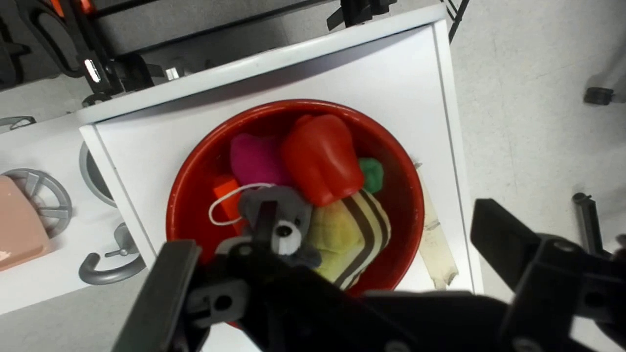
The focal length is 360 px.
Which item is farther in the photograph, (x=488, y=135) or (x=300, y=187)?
(x=488, y=135)

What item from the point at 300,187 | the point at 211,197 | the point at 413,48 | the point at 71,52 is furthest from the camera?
the point at 71,52

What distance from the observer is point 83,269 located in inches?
20.26

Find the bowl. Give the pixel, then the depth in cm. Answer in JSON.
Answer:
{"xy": [406, 210], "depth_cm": 23.5}

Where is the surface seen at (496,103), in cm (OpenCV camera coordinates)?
(55.4, -21.8, 108.1)

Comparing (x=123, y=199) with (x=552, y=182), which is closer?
(x=123, y=199)

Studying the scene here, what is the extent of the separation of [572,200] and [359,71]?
131.4 cm

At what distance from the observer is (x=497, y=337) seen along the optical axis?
2.93 inches

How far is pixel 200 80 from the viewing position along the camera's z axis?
196mm

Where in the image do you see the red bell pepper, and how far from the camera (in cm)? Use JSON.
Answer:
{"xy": [323, 159], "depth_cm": 19.0}

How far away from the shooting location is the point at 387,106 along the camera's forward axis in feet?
0.842

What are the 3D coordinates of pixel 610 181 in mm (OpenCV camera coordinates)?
(1025, 18, 1234)

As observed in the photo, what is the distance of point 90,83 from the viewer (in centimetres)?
30.2

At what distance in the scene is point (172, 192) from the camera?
20.4cm

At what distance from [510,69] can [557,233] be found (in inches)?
24.48

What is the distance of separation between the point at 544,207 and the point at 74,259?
1.345 metres

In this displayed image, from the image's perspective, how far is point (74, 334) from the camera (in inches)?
46.96

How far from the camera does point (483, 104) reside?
107.5 centimetres

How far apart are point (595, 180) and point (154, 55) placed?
4.631 ft
